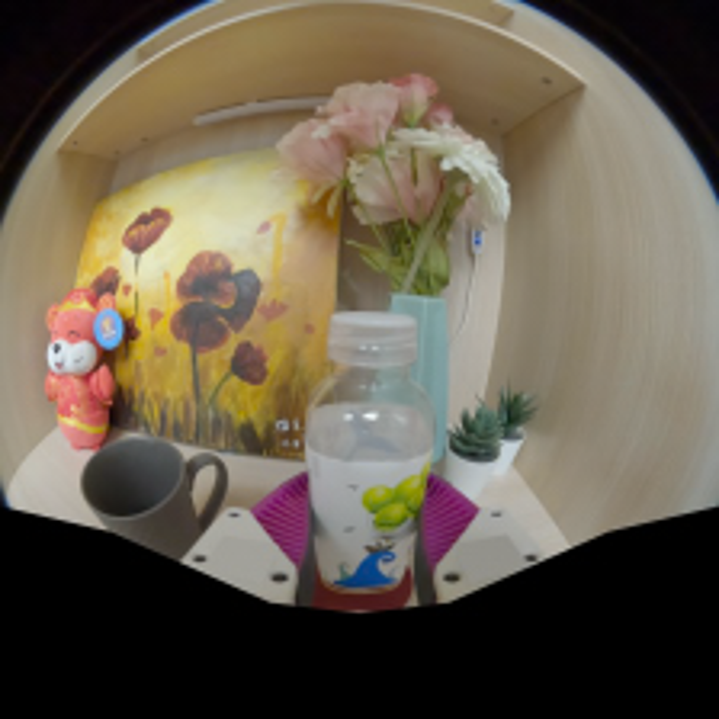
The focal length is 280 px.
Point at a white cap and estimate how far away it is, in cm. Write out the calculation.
Position in the image: (354, 338)
Edge pixels: (329, 340), (415, 340)
Size in the image = 415 - 329 = 86 px
Real size ~ 3.4 cm
Depth = focal length * real size / size in the image = 280 * 3.4 / 86 = 11.1 cm
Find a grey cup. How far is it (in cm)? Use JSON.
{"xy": [139, 489], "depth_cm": 15.2}
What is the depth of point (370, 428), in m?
0.100
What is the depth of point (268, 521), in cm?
9.2
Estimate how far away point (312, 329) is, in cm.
30.0
